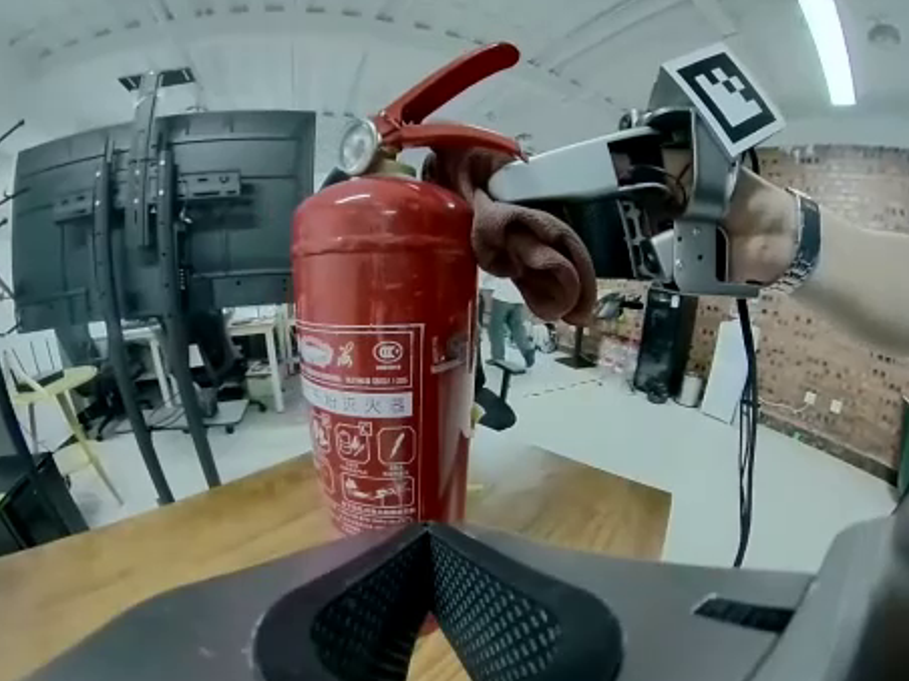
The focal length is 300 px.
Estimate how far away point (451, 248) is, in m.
0.16
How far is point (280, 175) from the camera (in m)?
0.86
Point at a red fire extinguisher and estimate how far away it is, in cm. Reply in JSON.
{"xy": [383, 262], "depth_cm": 14.9}
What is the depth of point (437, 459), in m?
0.19
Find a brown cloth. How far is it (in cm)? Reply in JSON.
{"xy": [529, 246], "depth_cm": 16.1}
